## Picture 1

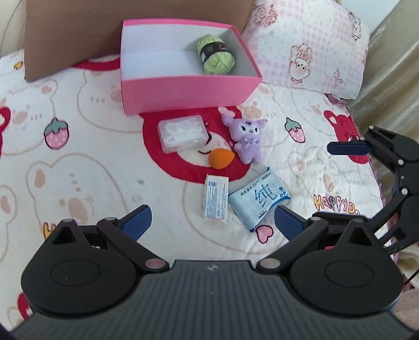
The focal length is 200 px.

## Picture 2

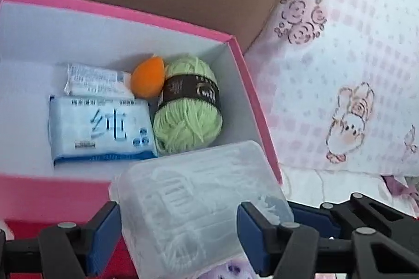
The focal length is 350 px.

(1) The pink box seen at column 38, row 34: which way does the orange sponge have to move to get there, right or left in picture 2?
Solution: left
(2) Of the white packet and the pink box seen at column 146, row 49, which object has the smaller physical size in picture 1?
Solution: the white packet
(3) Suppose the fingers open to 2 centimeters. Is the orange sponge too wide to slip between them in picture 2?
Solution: yes
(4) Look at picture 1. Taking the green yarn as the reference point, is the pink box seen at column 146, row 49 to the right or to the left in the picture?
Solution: left
